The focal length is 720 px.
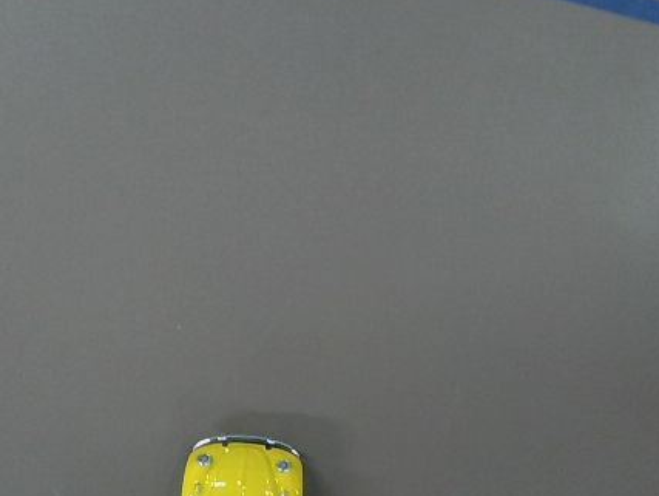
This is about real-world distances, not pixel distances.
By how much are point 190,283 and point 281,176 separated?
59mm

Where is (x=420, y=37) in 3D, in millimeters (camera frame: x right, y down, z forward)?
(38, -87, 303)

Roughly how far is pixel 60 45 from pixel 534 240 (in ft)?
0.70

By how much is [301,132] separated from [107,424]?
0.15 m

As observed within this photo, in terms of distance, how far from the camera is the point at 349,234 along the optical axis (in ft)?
0.99

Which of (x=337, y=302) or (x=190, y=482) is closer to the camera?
(x=190, y=482)

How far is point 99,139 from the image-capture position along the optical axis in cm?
29.6

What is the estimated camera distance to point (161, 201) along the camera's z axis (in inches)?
11.71

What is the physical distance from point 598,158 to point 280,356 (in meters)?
0.15

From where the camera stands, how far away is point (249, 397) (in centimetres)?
29.9

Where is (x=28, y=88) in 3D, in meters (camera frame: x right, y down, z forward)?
(-0.127, -0.067, 0.295)

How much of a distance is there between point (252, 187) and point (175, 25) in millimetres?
75

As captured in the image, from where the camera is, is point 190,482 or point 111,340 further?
point 111,340

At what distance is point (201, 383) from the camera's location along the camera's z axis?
0.30m

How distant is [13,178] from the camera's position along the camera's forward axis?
0.29 m

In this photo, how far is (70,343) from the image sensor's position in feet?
0.97

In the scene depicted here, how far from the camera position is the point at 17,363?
294 millimetres

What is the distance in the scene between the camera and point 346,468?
30.0 cm

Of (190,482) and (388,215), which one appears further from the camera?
(388,215)

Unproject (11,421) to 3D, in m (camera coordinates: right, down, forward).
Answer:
(-0.135, 0.073, 0.293)

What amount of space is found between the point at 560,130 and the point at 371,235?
90 mm
